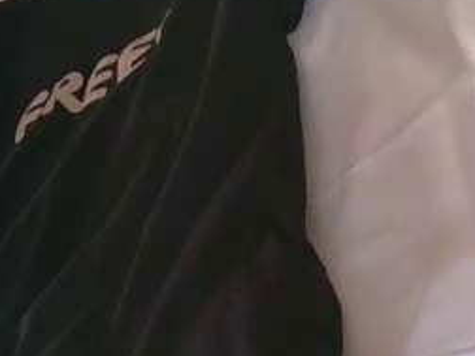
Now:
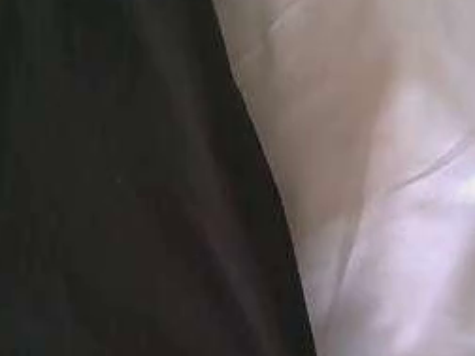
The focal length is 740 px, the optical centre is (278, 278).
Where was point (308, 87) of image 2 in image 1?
[371, 236]
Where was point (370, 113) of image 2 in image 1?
[427, 275]
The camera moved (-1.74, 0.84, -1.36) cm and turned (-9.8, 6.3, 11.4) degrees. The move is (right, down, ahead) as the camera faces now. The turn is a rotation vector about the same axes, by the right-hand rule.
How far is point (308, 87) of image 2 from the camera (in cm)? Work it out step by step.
Same point in image 1: (371, 236)
Lens distortion: small
Corrected for the turn = (371, 236) rotated by (9.8, -6.3, -11.4) degrees = (268, 98)
Disparity in x = 268 - 308 = -40 px
Pixels from centre = 268 - 278 = -10 px
Depth = (focal length * move right - pixels from centre * move ahead) / disparity = (740 * (-1.74) - (-10) * (-1.36)) / (-40) = (-1287.6 - 13.6) / (-40) = -1301.2 / (-40) = 32.5 cm
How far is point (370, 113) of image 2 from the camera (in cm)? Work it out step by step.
Same point in image 1: (427, 275)
Lens distortion: small
Corrected for the turn = (427, 275) rotated by (9.8, -6.3, -11.4) degrees = (330, 127)
Disparity in x = 330 - 370 = -40 px
Pixels from centre = 330 - 278 = 52 px
Depth = (focal length * move right - pixels from centre * move ahead) / disparity = (740 * (-1.74) - 52 * (-1.36)) / (-40) = (-1287.6 - (-70.72)) / (-40) = -1216.88 / (-40) = 30.4 cm
